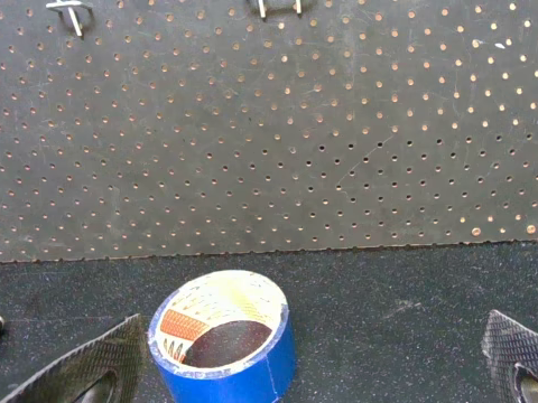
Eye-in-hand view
In the end effector's own frame, reaching the tape at pixel (224, 337) takes a move of 3.0 inches left, 6.4 inches down and 5.4 inches forward.
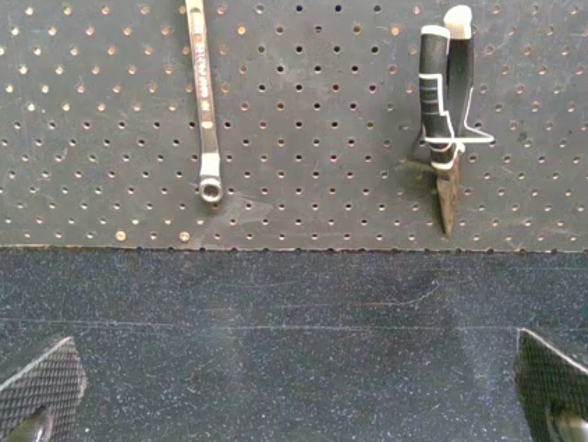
In the end effector's own frame, reaching the wrench at pixel (202, 74) takes a move of 2.9 inches left, 0.4 inches up and 9.4 inches forward.
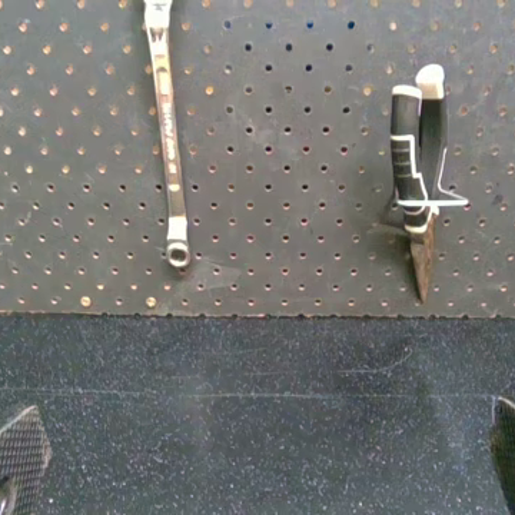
In the end effector's own frame, reaching the wrench at pixel (168, 136) takes a move of 3.0 inches left, 0.4 inches up and 9.4 inches forward.
